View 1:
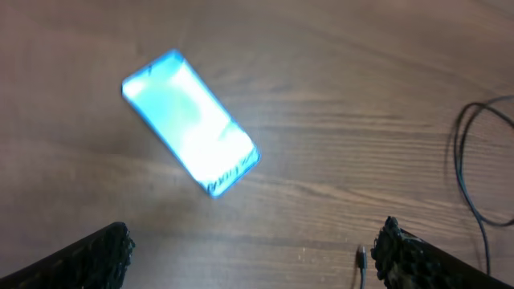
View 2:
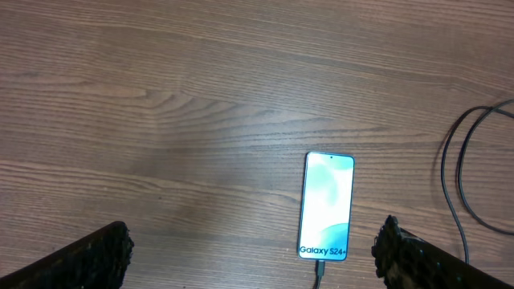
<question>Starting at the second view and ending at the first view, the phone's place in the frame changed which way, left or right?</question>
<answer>Left.</answer>
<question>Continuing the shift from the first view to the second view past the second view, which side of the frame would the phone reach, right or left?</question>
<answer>Right.</answer>
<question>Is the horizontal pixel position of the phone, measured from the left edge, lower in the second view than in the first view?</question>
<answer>No.</answer>
